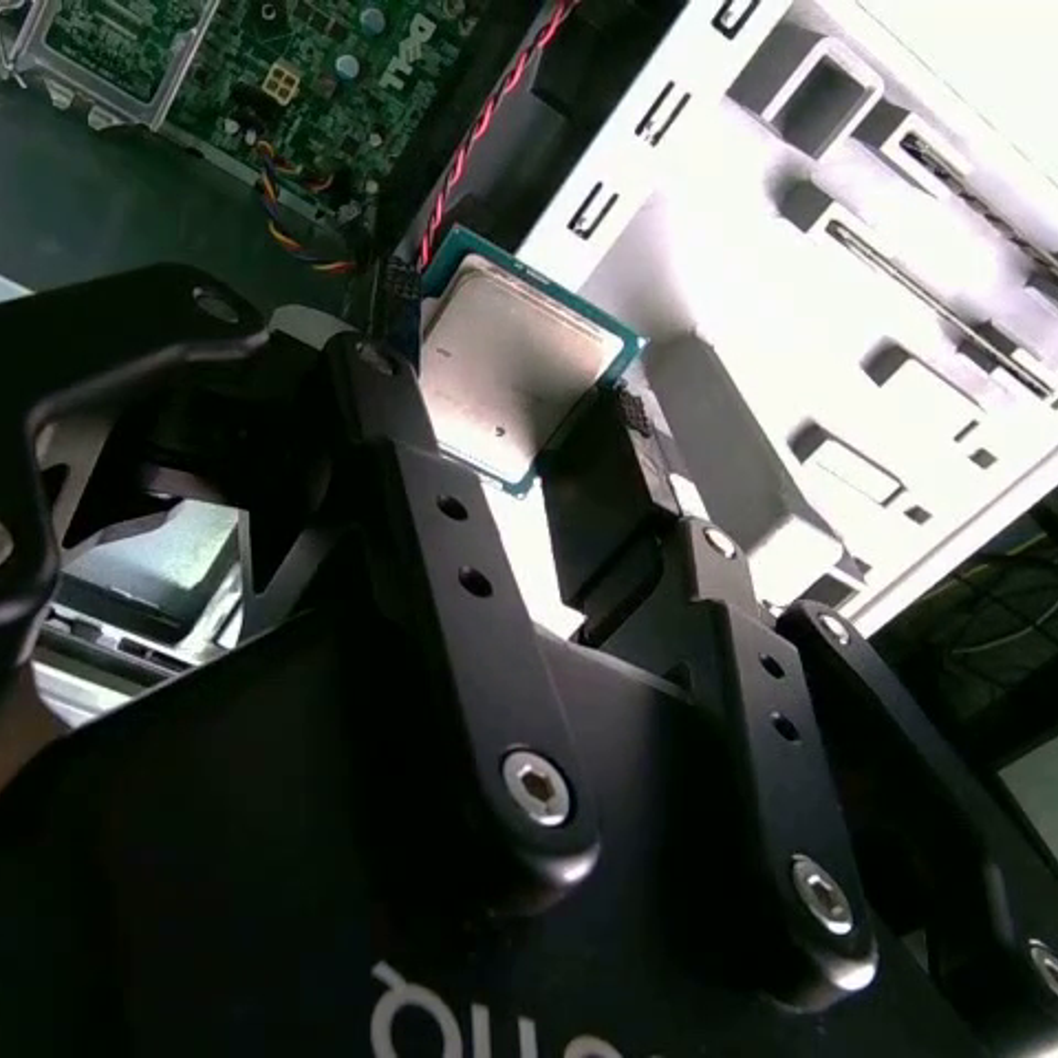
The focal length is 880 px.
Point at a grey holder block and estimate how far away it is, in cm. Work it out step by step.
Location: (805, 82)
Opposite edges: (774, 129), (843, 45)
Apparent size = √((843 - 774)² + (129 - 45)²) = 109 px
True size ≈ 3.7 cm
Depth = focal length · true size / apparent size = 880 · 3.7 / 109 = 29.9 cm
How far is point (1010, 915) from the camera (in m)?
0.089
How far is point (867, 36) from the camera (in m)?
0.304
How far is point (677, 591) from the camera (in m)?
0.115
